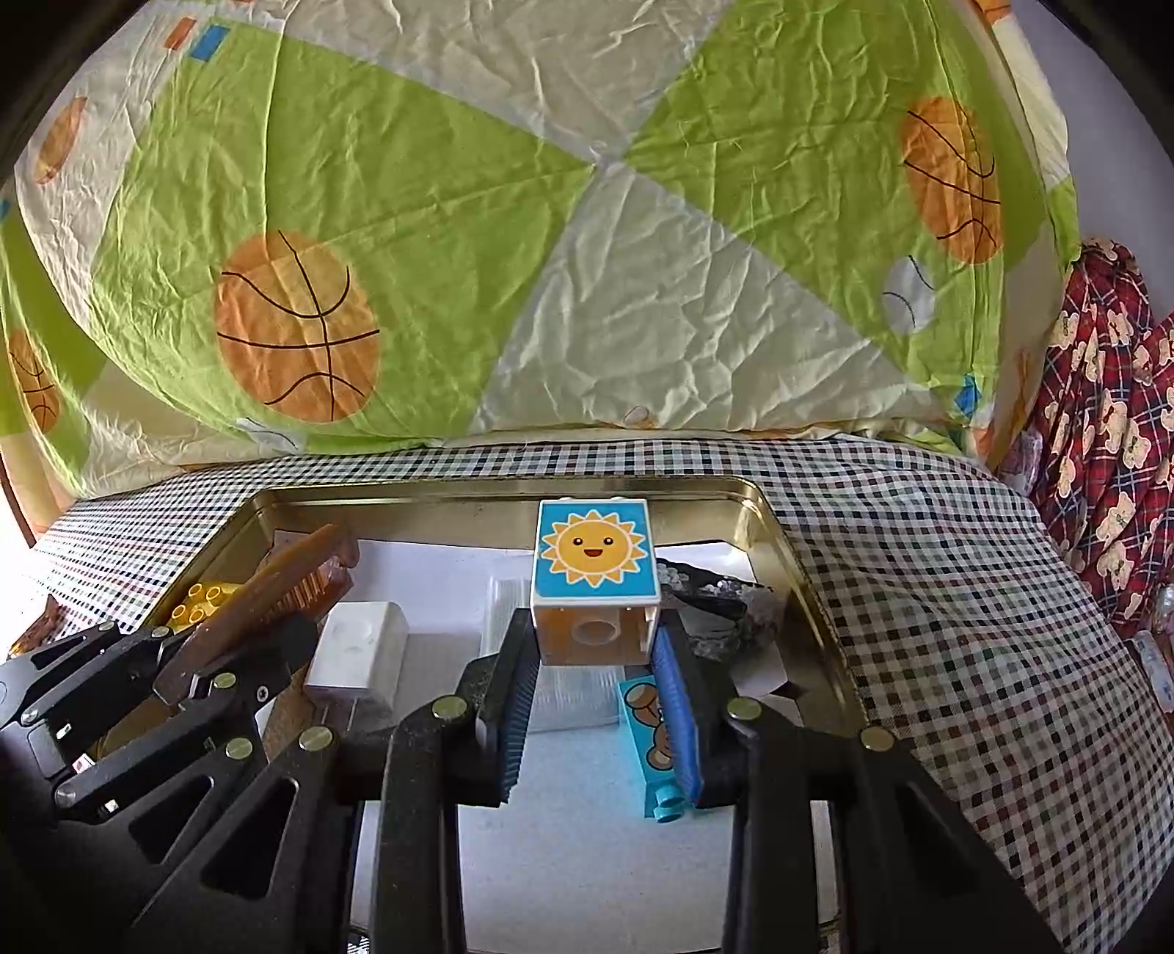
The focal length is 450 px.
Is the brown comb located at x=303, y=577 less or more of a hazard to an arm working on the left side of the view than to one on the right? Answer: more
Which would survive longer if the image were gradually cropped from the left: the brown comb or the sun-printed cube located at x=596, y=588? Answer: the sun-printed cube
